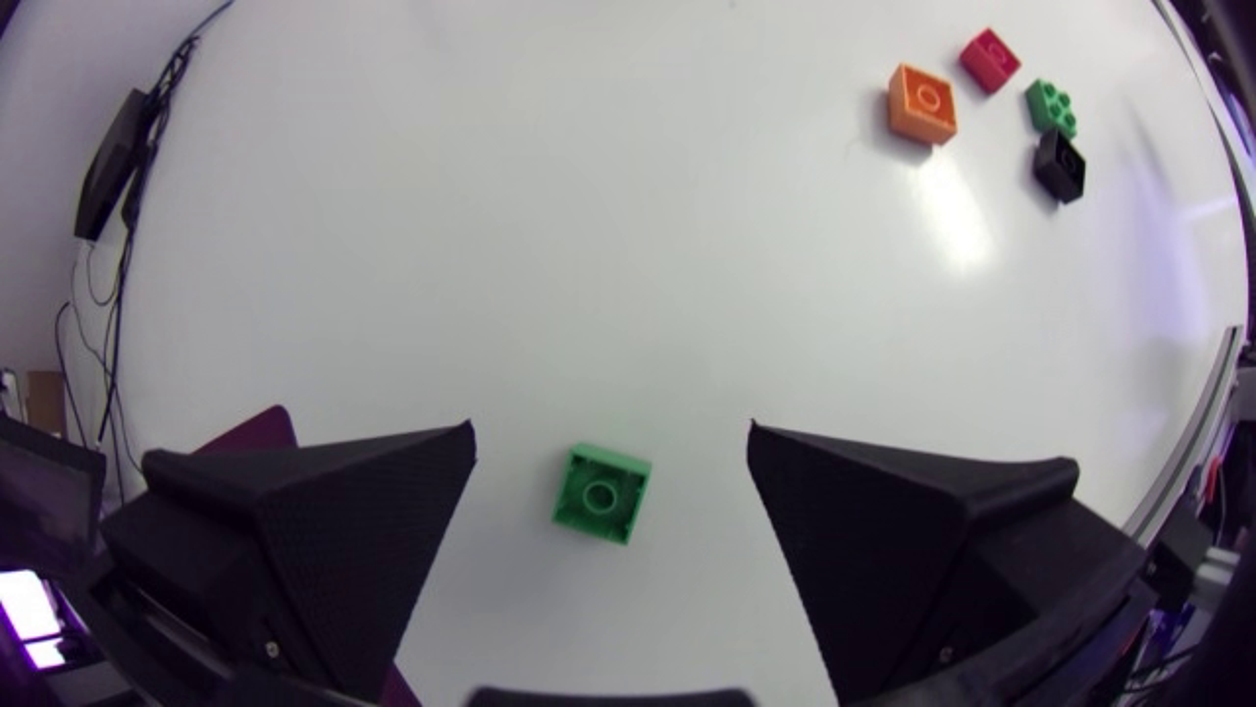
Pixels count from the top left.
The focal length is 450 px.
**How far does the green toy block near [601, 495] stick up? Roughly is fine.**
1 inch

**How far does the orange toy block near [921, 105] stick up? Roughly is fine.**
1 inch

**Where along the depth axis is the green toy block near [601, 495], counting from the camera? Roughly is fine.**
7 inches

